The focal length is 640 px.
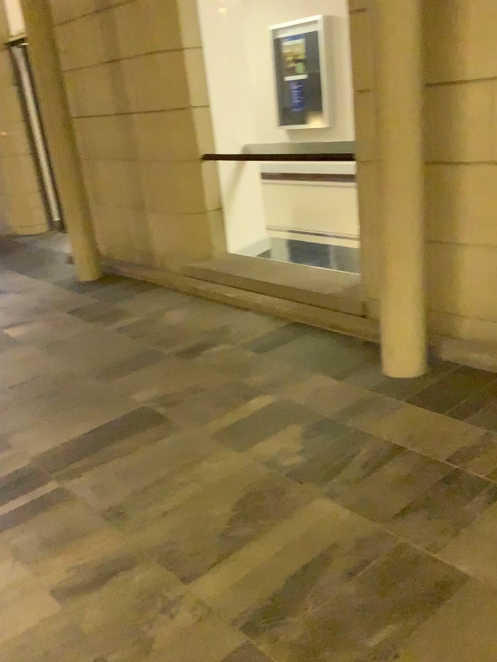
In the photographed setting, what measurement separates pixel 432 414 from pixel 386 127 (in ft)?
4.09

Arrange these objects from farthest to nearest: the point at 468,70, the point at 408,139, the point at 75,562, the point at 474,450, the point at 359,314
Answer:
the point at 359,314 → the point at 468,70 → the point at 408,139 → the point at 474,450 → the point at 75,562

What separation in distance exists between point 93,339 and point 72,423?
3.79 feet

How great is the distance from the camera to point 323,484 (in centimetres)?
239

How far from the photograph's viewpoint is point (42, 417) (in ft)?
10.5

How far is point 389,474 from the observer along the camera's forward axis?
94.4 inches

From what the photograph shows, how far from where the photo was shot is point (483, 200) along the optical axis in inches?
124

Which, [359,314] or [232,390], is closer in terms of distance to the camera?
[232,390]

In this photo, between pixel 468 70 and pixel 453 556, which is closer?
pixel 453 556

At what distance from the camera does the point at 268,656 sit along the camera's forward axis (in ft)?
5.56

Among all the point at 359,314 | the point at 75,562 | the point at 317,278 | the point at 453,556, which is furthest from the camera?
the point at 317,278

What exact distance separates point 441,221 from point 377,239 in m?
0.47

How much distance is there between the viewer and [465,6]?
9.59 ft

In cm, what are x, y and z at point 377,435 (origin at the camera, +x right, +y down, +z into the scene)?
(54, 43, 267)

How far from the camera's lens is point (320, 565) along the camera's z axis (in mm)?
1987

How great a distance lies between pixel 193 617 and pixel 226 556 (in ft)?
0.84

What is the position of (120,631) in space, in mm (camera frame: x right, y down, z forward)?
(-363, 856, 1835)

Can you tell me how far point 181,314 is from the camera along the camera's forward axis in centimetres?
444

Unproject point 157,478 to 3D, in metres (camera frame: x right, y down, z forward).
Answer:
(-0.36, 0.58, 2.55)

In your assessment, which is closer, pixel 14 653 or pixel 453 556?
pixel 14 653

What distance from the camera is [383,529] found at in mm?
2113

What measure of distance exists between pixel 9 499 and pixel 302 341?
72.9 inches

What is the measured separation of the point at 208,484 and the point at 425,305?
1.68m
